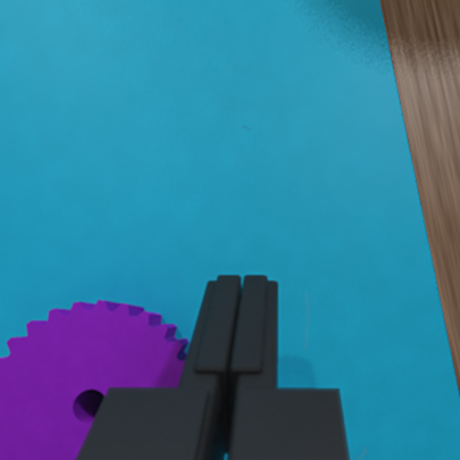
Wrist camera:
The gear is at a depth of 0.099 metres.
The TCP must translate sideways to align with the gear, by 0.043 metres left.
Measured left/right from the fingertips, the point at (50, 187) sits 0.061 metres left.
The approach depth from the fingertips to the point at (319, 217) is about 0.036 metres.
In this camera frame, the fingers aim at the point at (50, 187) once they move up.
